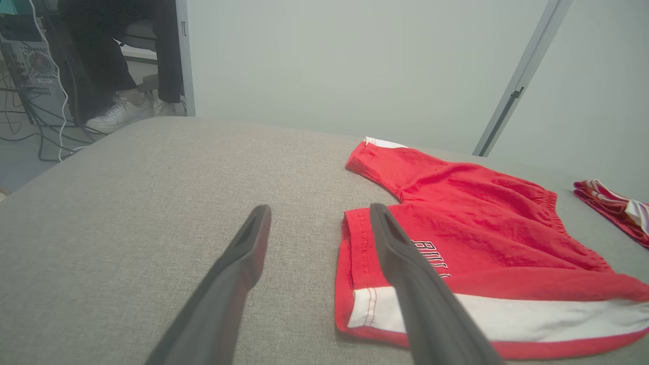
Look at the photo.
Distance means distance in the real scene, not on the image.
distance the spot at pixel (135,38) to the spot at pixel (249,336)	46.9 in.
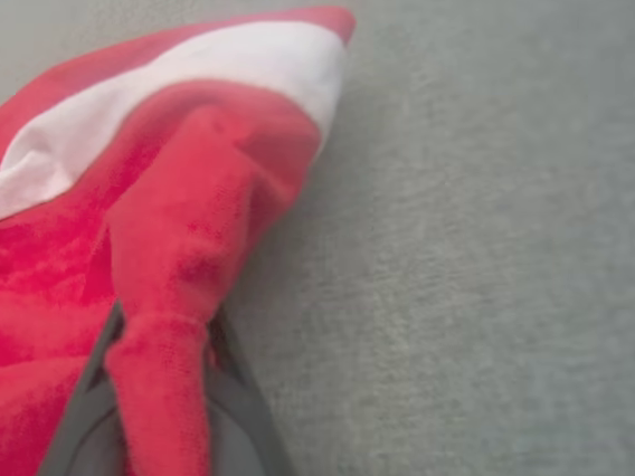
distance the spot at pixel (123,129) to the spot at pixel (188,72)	0.7 in.
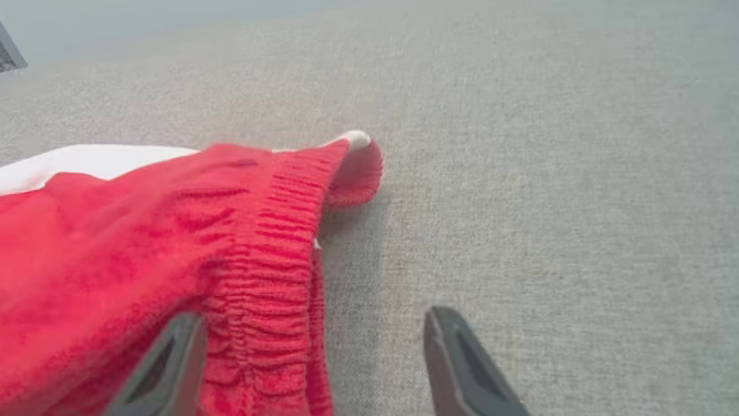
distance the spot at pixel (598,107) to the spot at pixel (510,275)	3.6 in.
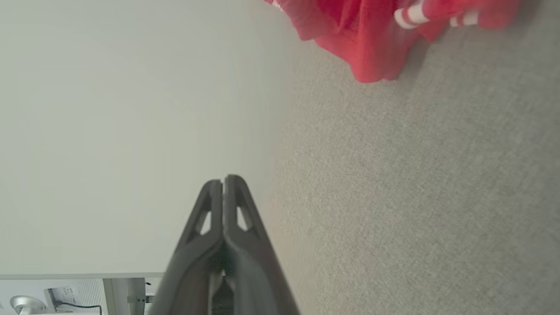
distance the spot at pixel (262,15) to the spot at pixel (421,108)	22.0 in.
